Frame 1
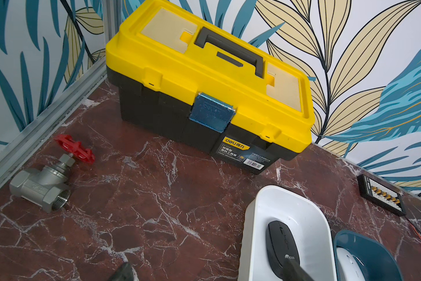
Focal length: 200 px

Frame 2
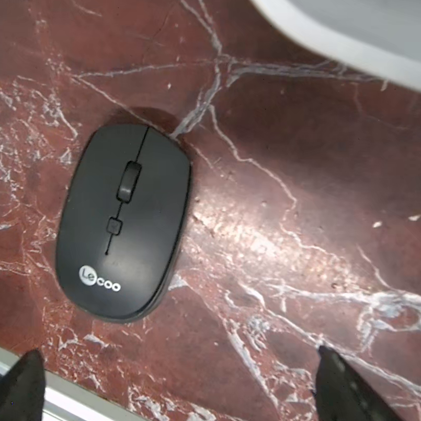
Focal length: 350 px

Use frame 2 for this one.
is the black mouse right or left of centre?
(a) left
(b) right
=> (a) left
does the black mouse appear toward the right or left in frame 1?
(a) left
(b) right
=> (b) right
